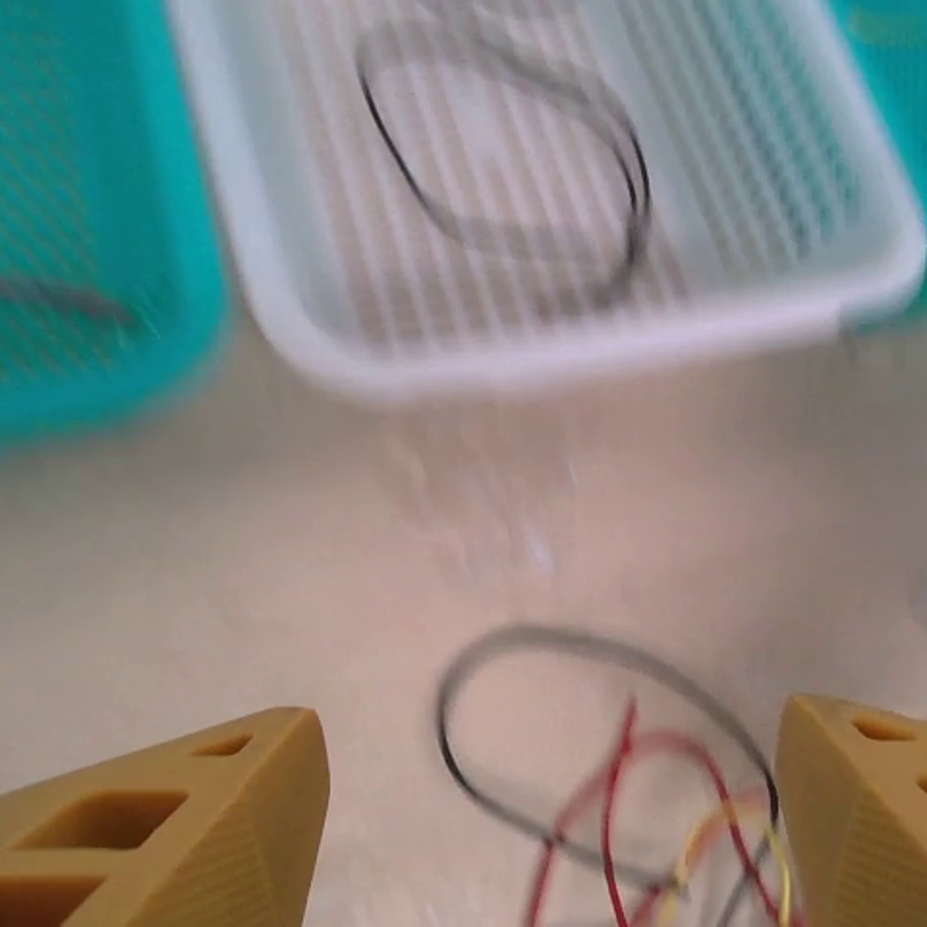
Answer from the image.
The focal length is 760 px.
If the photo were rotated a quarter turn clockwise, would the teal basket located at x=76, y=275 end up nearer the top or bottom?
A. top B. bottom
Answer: A
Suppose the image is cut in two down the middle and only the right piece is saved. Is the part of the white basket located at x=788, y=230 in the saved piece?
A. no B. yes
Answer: B
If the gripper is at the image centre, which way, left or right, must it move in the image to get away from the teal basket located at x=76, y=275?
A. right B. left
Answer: A
